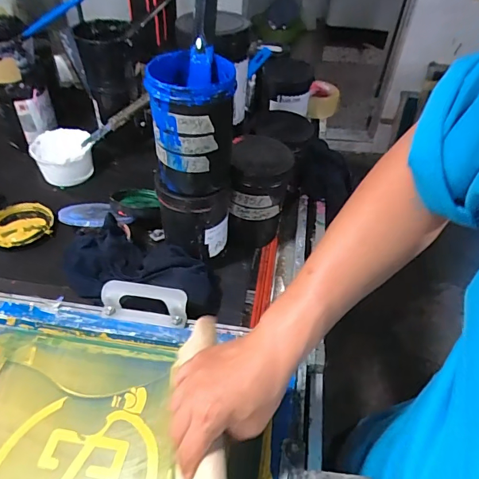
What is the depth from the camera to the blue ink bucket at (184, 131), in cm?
54.7
